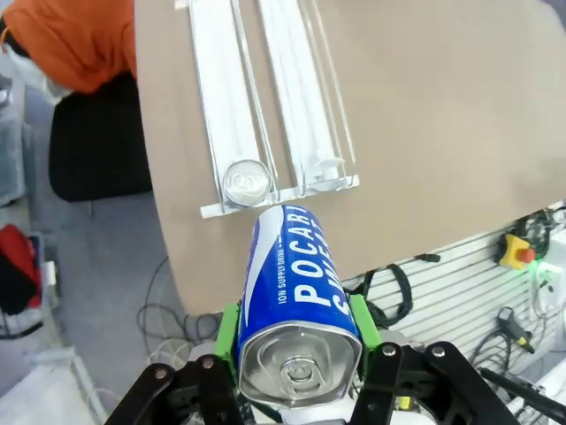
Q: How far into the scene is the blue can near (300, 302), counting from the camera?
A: 11.3 cm.
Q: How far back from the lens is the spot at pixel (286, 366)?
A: 10.6 cm.
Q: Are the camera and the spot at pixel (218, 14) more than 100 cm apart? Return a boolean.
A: False
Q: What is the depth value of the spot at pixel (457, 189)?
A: 53.9 cm.
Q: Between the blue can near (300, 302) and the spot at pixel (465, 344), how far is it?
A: 82.1 cm.
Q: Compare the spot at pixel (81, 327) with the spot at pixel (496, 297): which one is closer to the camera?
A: The spot at pixel (496, 297).
